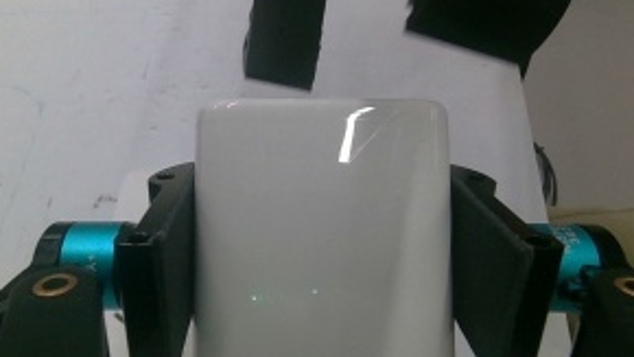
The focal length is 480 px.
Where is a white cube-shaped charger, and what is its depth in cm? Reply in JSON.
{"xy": [322, 171], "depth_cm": 7.9}
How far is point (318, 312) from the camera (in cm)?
7.9
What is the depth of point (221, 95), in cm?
30.1
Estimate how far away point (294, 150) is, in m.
0.079
